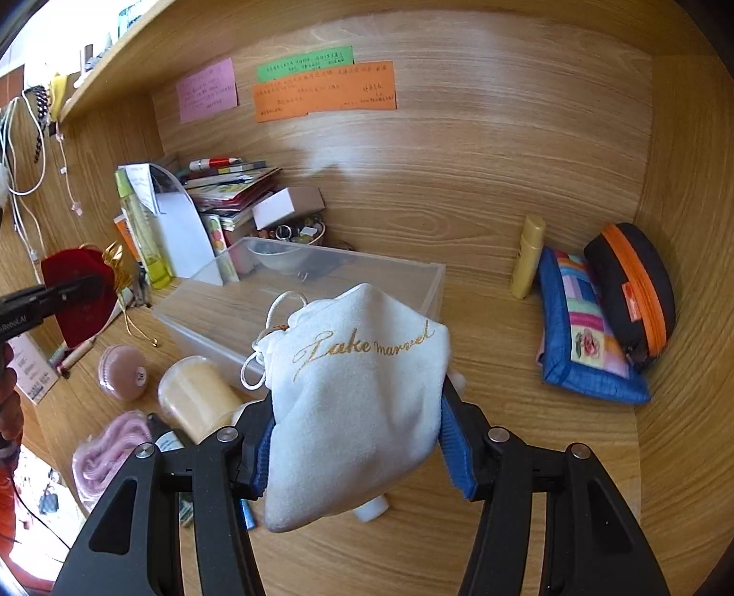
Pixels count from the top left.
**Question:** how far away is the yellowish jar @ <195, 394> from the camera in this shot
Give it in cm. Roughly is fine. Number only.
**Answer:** 19

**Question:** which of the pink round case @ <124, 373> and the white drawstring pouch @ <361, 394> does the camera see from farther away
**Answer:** pink round case

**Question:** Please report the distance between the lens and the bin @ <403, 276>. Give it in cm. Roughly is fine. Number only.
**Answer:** 28

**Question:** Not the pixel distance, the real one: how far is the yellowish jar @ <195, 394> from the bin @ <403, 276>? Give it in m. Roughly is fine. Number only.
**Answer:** 0.21

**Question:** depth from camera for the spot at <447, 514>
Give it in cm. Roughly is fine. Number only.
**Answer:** 16

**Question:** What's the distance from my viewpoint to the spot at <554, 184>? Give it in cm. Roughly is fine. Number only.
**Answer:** 27

